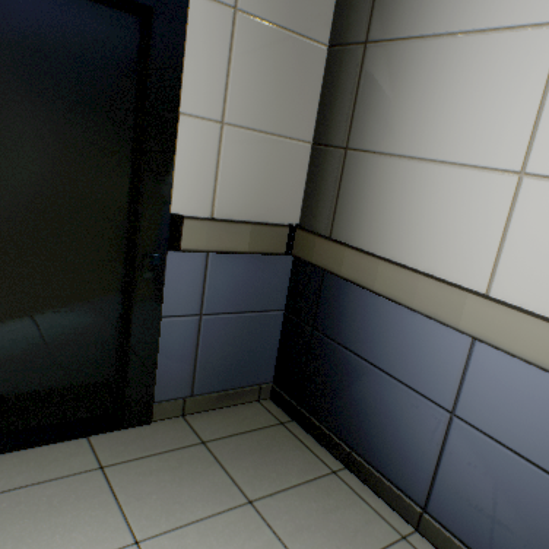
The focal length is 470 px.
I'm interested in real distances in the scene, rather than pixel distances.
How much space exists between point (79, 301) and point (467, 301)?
1801 millimetres

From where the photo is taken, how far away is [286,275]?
285cm

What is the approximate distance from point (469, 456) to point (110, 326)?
6.01 feet

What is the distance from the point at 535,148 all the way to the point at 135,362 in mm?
2055

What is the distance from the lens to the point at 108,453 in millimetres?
2328

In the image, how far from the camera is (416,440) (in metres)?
2.03

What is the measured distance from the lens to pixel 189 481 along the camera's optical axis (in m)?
2.19

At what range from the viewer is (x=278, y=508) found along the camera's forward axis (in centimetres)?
207

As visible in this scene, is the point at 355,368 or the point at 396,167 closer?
the point at 396,167

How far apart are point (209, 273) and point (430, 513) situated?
161 cm

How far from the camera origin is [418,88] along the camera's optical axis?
80.7 inches

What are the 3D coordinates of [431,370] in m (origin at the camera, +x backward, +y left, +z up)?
(-1.97, -0.70, -0.42)

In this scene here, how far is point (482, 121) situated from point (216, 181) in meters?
1.29

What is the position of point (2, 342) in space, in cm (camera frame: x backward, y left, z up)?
(-226, 121, -32)

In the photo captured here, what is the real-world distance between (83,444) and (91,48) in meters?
1.80

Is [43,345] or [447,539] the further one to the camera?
[43,345]

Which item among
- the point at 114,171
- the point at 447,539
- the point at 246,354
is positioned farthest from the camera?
the point at 246,354

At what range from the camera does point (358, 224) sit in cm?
236

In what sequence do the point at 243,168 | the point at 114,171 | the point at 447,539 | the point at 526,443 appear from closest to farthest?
the point at 526,443 < the point at 447,539 < the point at 114,171 < the point at 243,168

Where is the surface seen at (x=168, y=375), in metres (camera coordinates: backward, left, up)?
(-2.62, 0.56, -0.56)

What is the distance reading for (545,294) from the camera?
1.55 meters

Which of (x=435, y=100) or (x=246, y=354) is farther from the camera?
(x=246, y=354)

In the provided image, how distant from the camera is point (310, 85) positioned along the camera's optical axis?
258 centimetres
